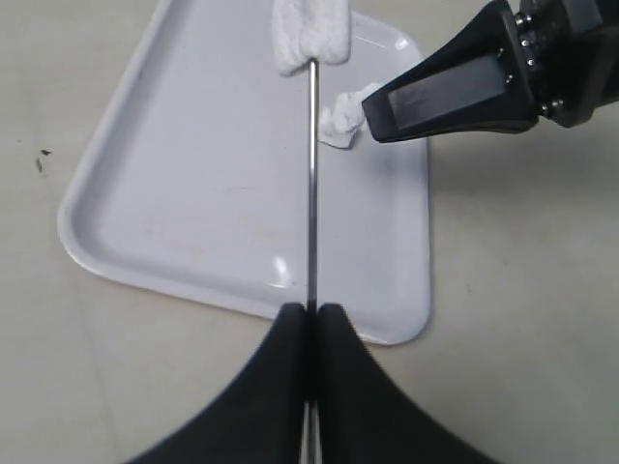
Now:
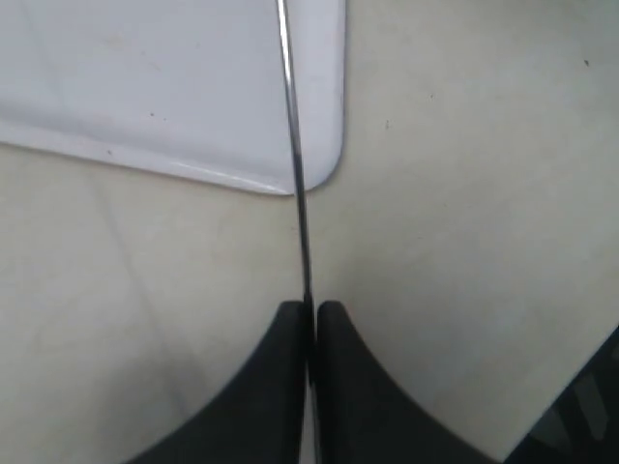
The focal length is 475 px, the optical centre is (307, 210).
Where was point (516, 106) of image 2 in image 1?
[590, 275]
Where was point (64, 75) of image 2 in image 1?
[238, 257]
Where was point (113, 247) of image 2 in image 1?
hidden
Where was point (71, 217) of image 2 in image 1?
[235, 355]
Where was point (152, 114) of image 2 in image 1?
[290, 282]
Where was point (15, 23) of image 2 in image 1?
[212, 224]
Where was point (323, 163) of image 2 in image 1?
[415, 321]
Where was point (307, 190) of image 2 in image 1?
[402, 342]
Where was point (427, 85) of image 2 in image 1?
[502, 257]
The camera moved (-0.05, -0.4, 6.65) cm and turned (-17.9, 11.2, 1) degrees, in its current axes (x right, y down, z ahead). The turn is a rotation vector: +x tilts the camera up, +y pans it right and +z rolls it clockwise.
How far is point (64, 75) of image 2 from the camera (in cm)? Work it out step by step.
In image 1: (238, 257)
Lens distortion: small
Corrected for the turn = (238, 257) rotated by (17.9, -11.2, -1) degrees = (136, 107)
Parallax in x = 136 - 64 = 72 px
Pixels from centre = 136 - 307 = -171 px
Depth = (focal length * move right - pixels from centre * move ahead) / parallax = (475 * (-0.05) - (-171) * 6.65) / 72 = (-23.75 - (-1137.15)) / 72 = 1113.4 / 72 = 15.5 cm
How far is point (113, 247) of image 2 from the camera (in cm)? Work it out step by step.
In image 1: hidden, so can't triangulate
Depth by eye ≈ 15.9 cm
